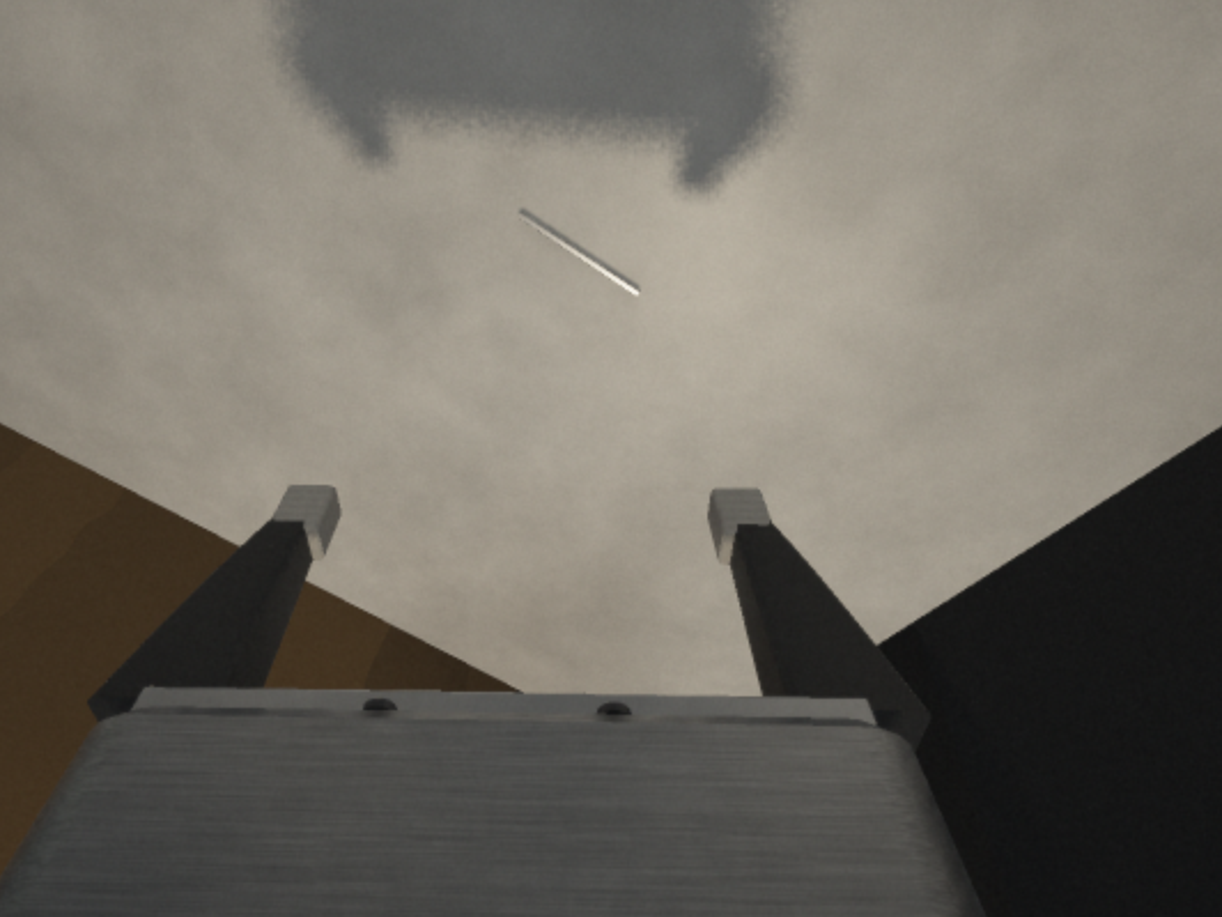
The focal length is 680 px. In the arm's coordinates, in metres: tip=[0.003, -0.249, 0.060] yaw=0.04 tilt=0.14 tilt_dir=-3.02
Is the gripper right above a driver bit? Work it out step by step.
Driver bit: at (579, 253)
Spot straight below the gripper: (582, 292)
Gap right in the picture ~ -0.001 m
Gap up in the picture ~ 0.016 m
Picture right, in the arm's axes = (cos(yaw), sin(yaw)) = (cos(0.04), sin(0.04)) = (0.999, 0.040)
Picture up, in the arm's axes = (-sin(yaw), cos(yaw)) = (-0.040, 0.999)
Move = gap right * picture right + gap up * picture up = -0.001 * (0.999, 0.040) + 0.016 * (-0.040, 0.999) = (-0.002, 0.016) m
Goal = tip + move = (0.003, -0.249) + (-0.002, 0.016) = (0.001, -0.233) m
Length of the move = sqrt((-0.002)**2 + 0.016**2) = 0.016 m
Lined up (within 0.02 m)? 0.016 < 0.02, so yes
